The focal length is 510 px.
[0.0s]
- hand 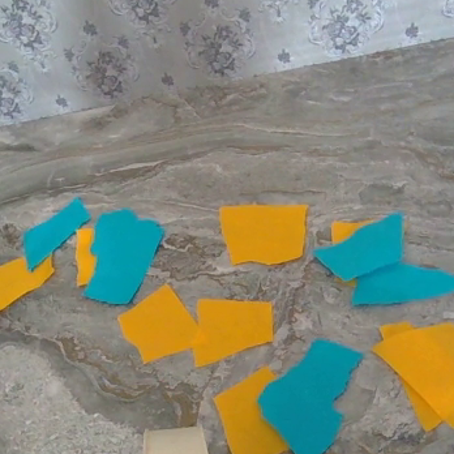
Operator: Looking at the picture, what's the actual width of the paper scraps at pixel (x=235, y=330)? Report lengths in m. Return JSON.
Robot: {"result_m": 0.05}
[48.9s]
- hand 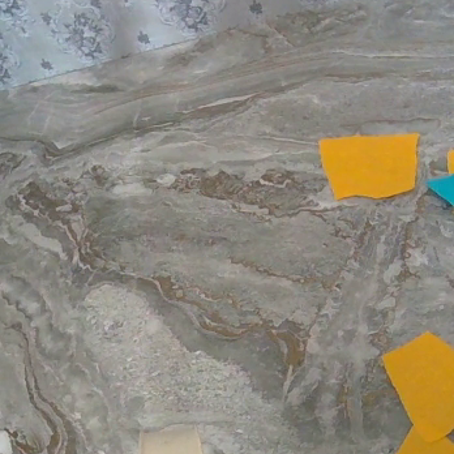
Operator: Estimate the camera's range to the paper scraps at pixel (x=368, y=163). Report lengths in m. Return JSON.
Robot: {"result_m": 0.35}
